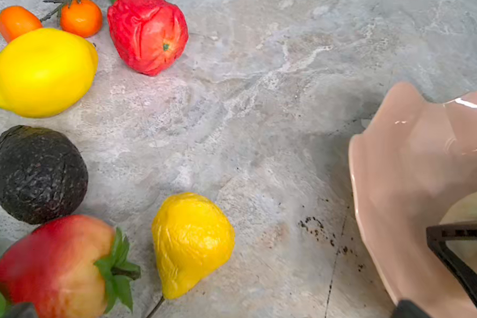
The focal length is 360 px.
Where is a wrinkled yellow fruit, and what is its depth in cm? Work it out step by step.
Pixel: (190, 243)
Edges: (154, 251), (235, 233)
Size in the image = √((235 - 154)² + (251 - 233)²) = 83 px
True size ≈ 5.2 cm
Distance from the camera = focal length × true size / size in the image = 360 × 5.2 / 83 = 22.6 cm
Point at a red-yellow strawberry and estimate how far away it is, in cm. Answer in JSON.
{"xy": [58, 267], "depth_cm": 19.8}
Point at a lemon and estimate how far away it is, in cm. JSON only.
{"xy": [43, 71], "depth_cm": 27.6}
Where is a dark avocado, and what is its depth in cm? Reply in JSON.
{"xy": [36, 175], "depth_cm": 22.4}
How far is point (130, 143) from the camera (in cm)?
31.4
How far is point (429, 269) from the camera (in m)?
0.275
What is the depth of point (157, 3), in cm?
33.1
